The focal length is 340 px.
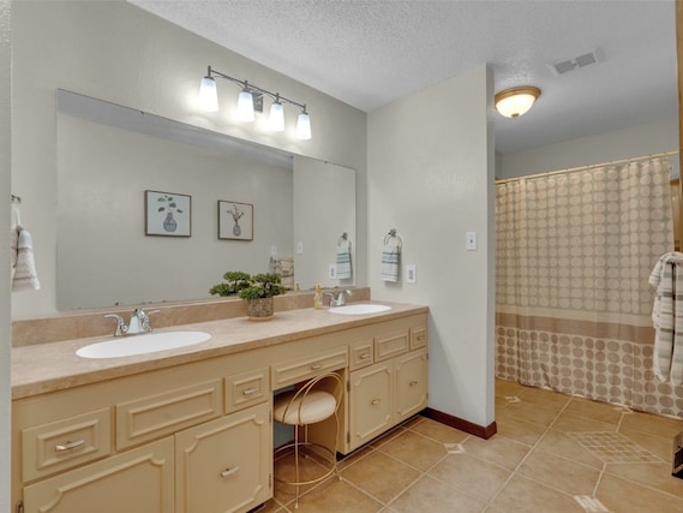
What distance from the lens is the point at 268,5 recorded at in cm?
168

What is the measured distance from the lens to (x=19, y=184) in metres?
1.38

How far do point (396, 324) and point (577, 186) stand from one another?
1.98m

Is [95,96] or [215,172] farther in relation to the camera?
[215,172]

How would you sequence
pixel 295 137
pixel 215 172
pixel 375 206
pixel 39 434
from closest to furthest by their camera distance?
pixel 39 434 < pixel 215 172 < pixel 295 137 < pixel 375 206

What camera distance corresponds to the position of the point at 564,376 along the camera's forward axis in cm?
288

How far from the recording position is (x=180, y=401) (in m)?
1.26

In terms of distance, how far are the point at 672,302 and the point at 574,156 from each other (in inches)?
101

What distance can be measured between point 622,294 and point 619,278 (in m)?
0.13

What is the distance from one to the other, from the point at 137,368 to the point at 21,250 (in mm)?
636

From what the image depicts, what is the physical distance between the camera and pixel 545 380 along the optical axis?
2975 millimetres

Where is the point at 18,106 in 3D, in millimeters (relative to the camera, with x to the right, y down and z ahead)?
(-1311, -609, 1373)

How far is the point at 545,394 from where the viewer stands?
2864 mm

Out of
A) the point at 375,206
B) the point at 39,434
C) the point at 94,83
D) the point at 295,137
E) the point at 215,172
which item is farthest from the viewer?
the point at 375,206

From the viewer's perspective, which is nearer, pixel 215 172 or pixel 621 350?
pixel 215 172

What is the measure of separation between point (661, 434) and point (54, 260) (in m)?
3.61

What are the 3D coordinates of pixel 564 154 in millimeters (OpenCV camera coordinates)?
(2363, -1080, 3566)

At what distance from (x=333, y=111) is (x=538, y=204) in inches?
77.5

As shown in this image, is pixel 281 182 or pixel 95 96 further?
pixel 281 182

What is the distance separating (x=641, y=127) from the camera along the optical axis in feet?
10.1

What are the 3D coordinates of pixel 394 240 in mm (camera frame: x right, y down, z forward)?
(418, -124, 2665)

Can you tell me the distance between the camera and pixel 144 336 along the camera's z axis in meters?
1.57

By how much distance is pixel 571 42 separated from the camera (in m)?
1.96
